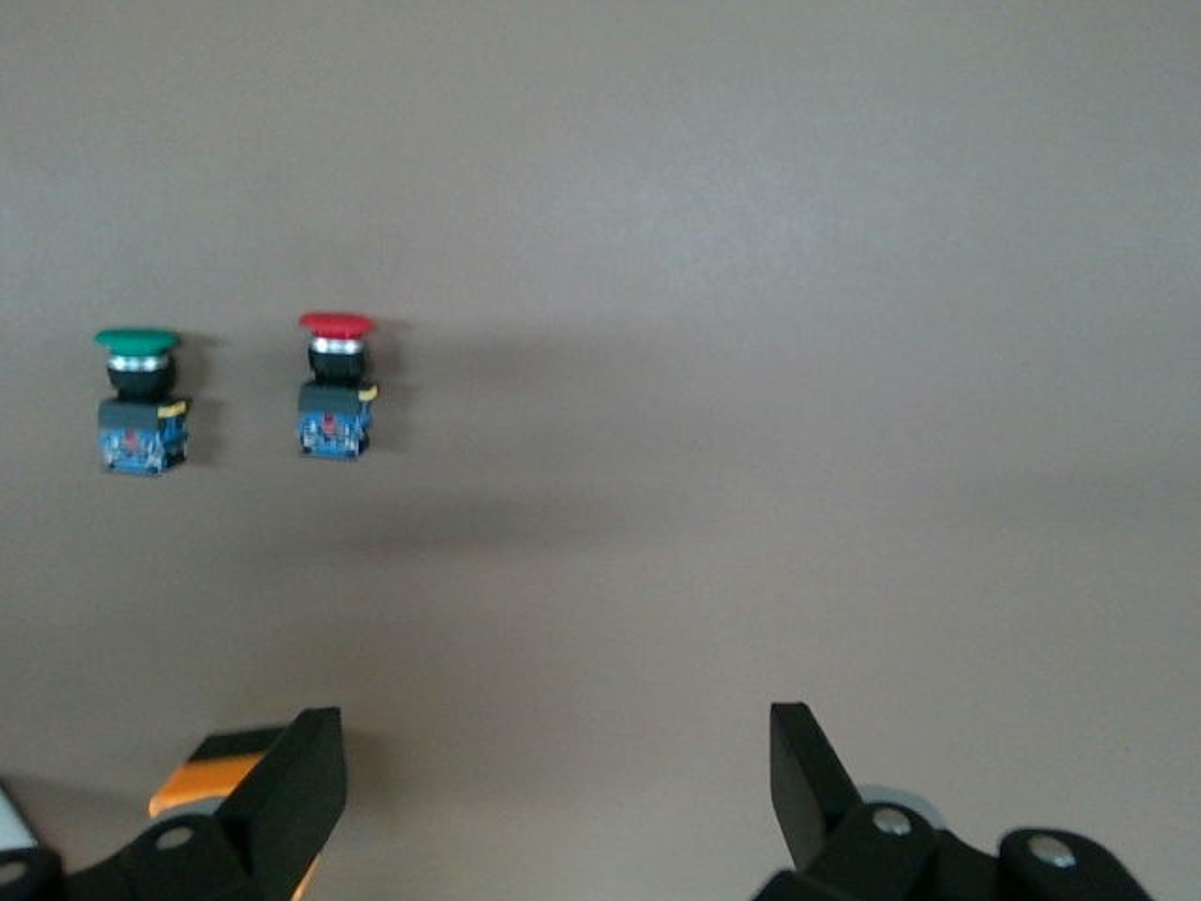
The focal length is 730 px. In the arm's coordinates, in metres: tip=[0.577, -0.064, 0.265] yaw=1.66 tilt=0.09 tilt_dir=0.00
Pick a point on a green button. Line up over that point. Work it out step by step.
Green button: at (126, 342)
Going straight down, the gripper lands at: (585, 457)
Gap right in the picture ≈ -0.243 m
Gap up in the picture ≈ 0.074 m
Picture right, in the arm's axes = (cos(yaw), sin(yaw)) = (cos(1.66), sin(1.66)) = (-0.089, 0.996)
Picture up, in the arm's axes = (-sin(yaw), cos(yaw)) = (-0.996, -0.089)
Move = gap right * picture right + gap up * picture up = -0.243 * (-0.089, 0.996) + 0.074 * (-0.996, -0.089) = (-0.052, -0.249) m
Goal = tip + move = (0.577, -0.064) + (-0.052, -0.249) = (0.525, -0.313) m
Length of the move = sqrt((-0.052)^2 + (-0.249)^2) = 0.254 m
Lined up before moving (within 0.02 m)? 0.254 >= 0.02, so no
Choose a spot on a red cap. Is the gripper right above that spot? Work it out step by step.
Red cap: at (340, 327)
Going straight down, the gripper lands at: (585, 457)
Gap right in the picture ≈ -0.128 m
Gap up in the picture ≈ 0.080 m
Picture right, in the arm's axes = (cos(yaw), sin(yaw)) = (cos(1.66), sin(1.66)) = (-0.089, 0.996)
Picture up, in the arm's axes = (-sin(yaw), cos(yaw)) = (-0.996, -0.089)
Move = gap right * picture right + gap up * picture up = -0.128 * (-0.089, 0.996) + 0.080 * (-0.996, -0.089) = (-0.068, -0.135) m
Goal = tip + move = (0.577, -0.064) + (-0.068, -0.135) = (0.509, -0.199) m
Length of the move = sqrt((-0.068)^2 + (-0.135)^2) = 0.151 m
Lined up (within 0.02 m)? 0.151 >= 0.02, so no
